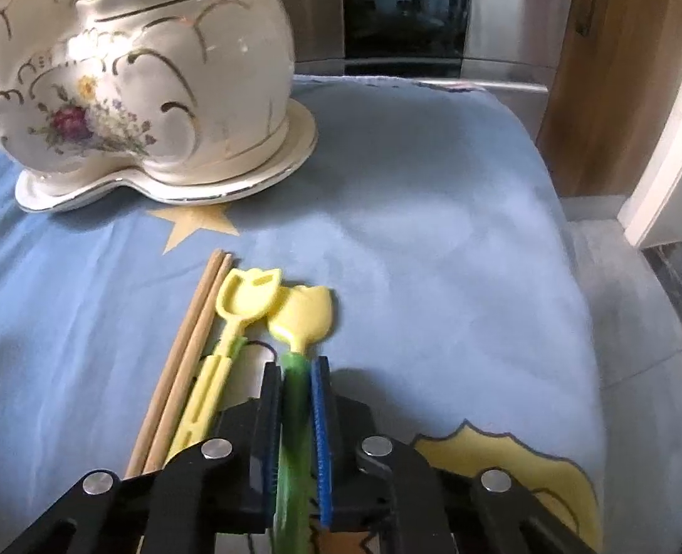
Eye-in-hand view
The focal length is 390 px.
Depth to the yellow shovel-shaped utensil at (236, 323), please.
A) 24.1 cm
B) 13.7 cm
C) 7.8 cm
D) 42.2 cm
B
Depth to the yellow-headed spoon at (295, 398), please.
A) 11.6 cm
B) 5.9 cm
A
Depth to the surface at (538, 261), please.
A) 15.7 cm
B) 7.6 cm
A
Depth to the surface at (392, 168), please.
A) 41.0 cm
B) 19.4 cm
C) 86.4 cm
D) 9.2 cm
B
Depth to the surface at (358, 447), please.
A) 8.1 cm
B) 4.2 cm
A
